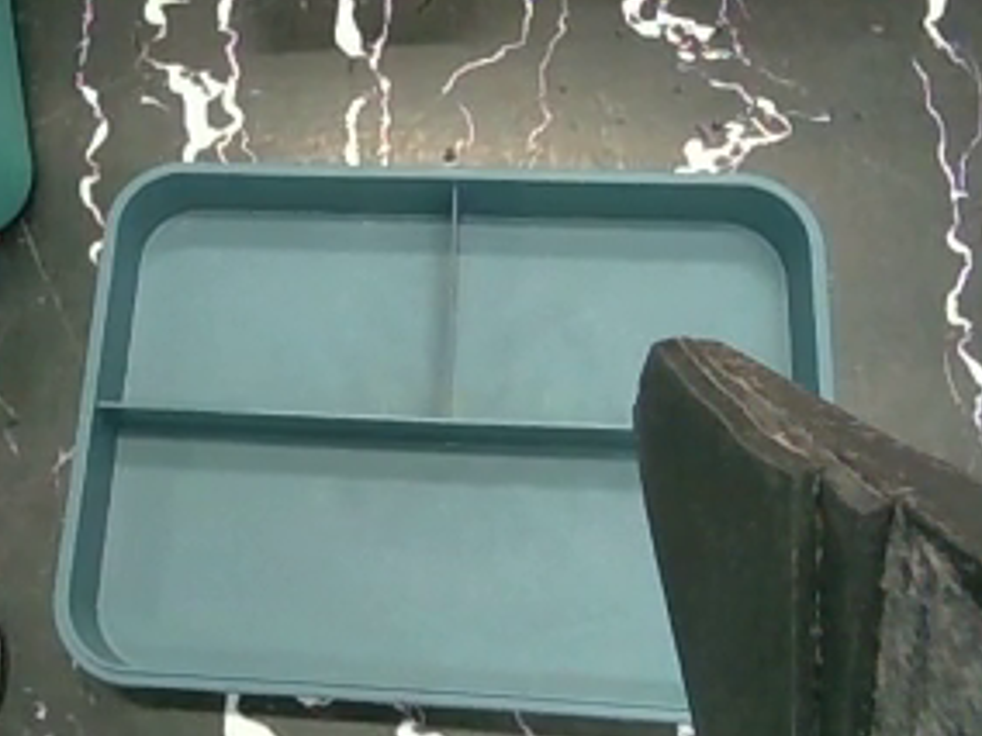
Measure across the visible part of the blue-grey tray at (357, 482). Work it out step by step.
True size ≈ 15.5 cm
Edge pixels: (428, 703), (462, 175)
Size in the image = √((462 - 428)² + (703 - 175)²) = 529 px
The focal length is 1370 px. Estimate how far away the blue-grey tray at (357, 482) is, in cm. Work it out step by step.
Distance from the camera = focal length × true size / size in the image = 1370 × 15.5 / 529 = 40.1 cm
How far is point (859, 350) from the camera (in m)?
0.410
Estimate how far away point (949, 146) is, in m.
0.431
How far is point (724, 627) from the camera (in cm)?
12.2
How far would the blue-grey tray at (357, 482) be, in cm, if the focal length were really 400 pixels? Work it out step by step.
Distance from the camera = focal length × true size / size in the image = 400 × 15.5 / 529 = 11.7 cm
